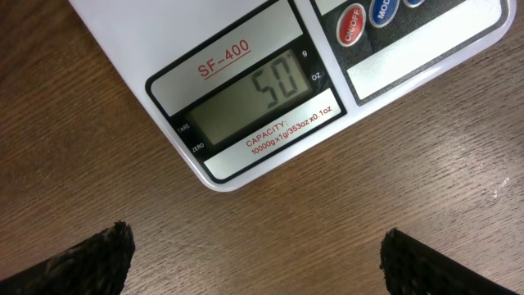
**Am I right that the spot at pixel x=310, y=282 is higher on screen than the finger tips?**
No.

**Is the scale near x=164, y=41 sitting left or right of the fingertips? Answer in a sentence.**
To grasp the scale near x=164, y=41, the jaws have to slide left.

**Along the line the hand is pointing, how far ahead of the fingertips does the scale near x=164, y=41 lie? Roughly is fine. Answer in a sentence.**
The fingertips would come level with the scale near x=164, y=41 after a forward move of 0.04 m.

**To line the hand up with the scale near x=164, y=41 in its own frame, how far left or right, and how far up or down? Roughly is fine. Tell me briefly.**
Move 0.04 m to the left and 0.06 m up.

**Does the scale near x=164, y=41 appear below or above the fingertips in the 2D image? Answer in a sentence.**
In the 2D image, the scale near x=164, y=41 is above the fingertips.

